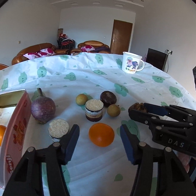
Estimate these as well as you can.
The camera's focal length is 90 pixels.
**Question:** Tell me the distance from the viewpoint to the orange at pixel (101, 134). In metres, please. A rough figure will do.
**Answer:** 0.10m

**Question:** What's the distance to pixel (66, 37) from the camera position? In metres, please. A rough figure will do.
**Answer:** 3.49m

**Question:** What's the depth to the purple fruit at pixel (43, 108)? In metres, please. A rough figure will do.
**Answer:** 0.14m

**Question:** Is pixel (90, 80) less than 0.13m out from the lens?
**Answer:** No

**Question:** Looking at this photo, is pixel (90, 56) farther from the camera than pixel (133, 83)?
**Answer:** Yes

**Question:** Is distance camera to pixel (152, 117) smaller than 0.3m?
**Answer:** Yes

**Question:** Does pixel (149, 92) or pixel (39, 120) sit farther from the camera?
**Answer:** Pixel (149, 92)

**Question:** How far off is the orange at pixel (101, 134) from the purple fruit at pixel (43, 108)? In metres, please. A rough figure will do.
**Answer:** 0.11m

